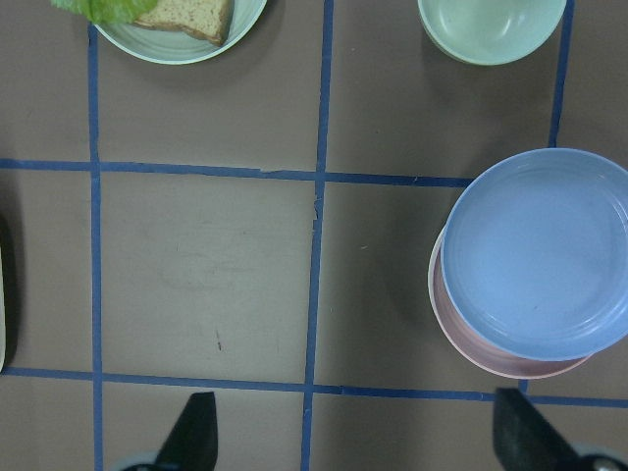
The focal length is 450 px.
What's the horizontal offset of the pink plate near (x=483, y=353) from the tool tip in this view? Use a full sentence.
Measured left/right from the fingertips, the pink plate near (x=483, y=353) sits 0.164 m right.

How should I move, left or right, to get my gripper in line with the cream-white plate near (x=173, y=48)? Use a full sentence.
For alignment with the cream-white plate near (x=173, y=48), the direction of travel is left.

How far left/right, up/down and in/out from the fingertips is the blue plate near (x=535, y=249)? Use a full sentence.
Using the gripper's own axes, the move from the fingertips to the blue plate near (x=535, y=249) is 0.218 m right, 0.007 m up and 0.330 m forward.

Vertically, in the gripper's view, how far is the cream-white plate near (x=173, y=48) from the jaws' center line? Use a full sentence.
The up/down offset of the cream-white plate near (x=173, y=48) from the tool axis, in the gripper frame, is 0.214 m up.

